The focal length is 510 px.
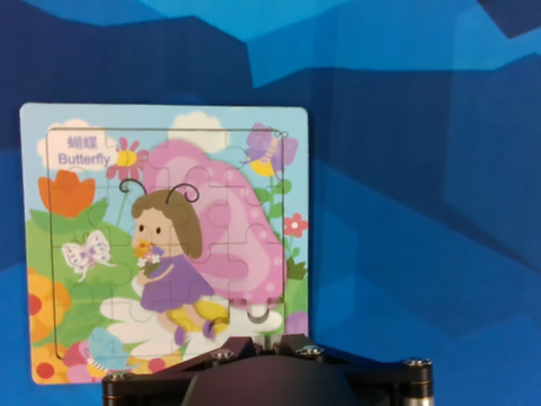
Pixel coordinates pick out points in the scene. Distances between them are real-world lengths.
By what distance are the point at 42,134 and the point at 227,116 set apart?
96 mm

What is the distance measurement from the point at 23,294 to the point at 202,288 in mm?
95

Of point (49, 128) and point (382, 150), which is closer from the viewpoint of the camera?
point (49, 128)

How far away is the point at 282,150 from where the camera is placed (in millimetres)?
278

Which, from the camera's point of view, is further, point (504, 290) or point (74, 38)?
point (504, 290)

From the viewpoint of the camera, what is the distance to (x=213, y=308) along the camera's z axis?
0.920ft

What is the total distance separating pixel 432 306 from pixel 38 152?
0.767ft

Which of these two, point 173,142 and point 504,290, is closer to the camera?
point 173,142

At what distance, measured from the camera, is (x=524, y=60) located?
0.952ft

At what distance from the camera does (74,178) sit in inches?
10.57

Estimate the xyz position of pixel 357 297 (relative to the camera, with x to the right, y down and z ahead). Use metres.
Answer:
(0.050, 0.054, 0.293)

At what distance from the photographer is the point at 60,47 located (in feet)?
0.87

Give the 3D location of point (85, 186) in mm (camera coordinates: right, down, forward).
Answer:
(-98, -9, 269)

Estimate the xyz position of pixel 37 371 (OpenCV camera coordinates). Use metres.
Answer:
(-0.126, 0.091, 0.276)

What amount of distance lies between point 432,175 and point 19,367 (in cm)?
25.2

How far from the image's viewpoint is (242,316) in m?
0.28

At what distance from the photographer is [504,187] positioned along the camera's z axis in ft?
0.97

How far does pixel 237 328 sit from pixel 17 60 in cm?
18.3

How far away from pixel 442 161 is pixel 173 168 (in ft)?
0.50

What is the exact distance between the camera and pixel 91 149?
268 mm

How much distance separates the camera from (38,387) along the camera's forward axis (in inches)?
10.97
